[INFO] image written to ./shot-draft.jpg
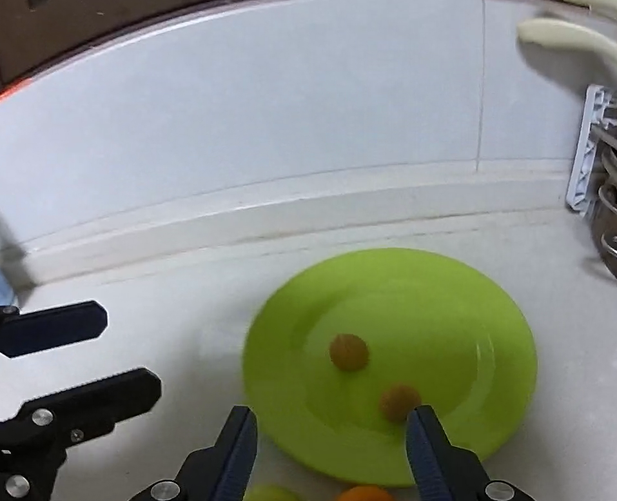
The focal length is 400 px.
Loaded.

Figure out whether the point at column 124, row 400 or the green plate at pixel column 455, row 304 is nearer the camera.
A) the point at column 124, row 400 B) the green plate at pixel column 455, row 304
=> A
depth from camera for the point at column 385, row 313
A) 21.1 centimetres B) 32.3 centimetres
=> B
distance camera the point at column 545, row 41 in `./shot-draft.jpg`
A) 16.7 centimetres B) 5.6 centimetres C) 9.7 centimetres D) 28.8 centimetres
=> D
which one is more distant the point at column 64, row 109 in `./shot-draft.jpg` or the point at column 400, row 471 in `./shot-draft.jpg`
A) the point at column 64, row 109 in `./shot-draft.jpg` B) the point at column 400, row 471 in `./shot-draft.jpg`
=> A
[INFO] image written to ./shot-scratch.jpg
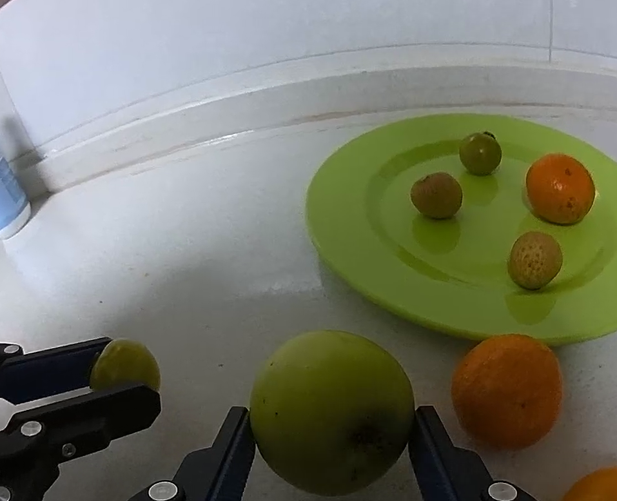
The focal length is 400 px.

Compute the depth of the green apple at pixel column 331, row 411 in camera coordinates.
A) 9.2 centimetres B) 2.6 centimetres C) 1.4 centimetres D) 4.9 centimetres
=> A
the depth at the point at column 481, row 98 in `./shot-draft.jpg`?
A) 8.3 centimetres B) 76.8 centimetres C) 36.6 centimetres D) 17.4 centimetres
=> C
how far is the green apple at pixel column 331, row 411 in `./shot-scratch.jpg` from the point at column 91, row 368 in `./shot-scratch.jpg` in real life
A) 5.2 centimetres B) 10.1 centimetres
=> B
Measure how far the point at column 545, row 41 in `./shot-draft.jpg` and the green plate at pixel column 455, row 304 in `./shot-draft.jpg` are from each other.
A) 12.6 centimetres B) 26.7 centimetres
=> B
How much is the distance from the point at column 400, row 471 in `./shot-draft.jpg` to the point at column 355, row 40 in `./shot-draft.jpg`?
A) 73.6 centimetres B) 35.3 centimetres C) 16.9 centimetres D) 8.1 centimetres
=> B
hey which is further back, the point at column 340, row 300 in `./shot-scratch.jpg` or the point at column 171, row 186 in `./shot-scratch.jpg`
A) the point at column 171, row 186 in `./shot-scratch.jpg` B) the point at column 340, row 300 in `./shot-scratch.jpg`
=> A
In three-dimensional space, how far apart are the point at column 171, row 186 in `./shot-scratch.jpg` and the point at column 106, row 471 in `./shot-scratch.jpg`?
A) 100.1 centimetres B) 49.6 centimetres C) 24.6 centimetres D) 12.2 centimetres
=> C
